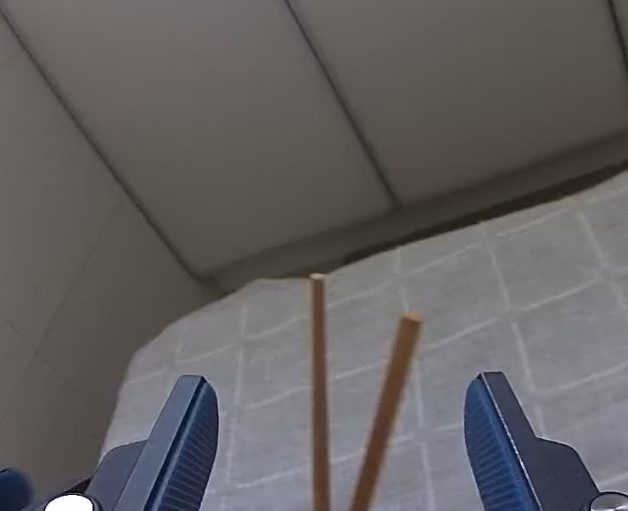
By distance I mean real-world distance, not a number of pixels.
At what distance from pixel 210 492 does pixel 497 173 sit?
2.141ft

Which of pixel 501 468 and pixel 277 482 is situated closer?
pixel 501 468

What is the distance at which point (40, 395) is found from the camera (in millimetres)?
713

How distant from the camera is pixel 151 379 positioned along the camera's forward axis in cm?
53.5

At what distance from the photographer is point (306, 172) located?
3.037 ft

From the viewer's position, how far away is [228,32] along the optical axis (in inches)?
31.29

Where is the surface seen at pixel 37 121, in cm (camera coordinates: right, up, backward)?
(-39.7, 18.6, -83.1)

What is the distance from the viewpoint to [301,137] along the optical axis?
0.888 meters

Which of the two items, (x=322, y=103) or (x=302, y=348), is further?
(x=322, y=103)

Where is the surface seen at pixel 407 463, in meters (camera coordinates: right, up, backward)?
(0.054, -0.124, -0.358)

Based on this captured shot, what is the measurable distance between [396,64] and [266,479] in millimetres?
581

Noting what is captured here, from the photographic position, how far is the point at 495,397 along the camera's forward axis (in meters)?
0.089

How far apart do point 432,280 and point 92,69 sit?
63.6 cm

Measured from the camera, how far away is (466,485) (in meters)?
0.328

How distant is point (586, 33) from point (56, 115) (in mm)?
757

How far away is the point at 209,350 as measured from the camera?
0.524m

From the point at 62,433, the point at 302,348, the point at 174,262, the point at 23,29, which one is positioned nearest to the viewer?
the point at 302,348

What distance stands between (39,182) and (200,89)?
0.260m

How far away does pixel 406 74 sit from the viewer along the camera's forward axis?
0.808 metres

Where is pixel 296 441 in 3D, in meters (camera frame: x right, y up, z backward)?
(-0.012, -0.124, -0.411)

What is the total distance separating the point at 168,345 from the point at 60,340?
289mm

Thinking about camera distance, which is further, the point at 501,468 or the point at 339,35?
the point at 339,35

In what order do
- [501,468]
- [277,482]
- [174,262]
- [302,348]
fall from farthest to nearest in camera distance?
[174,262] > [302,348] > [277,482] > [501,468]
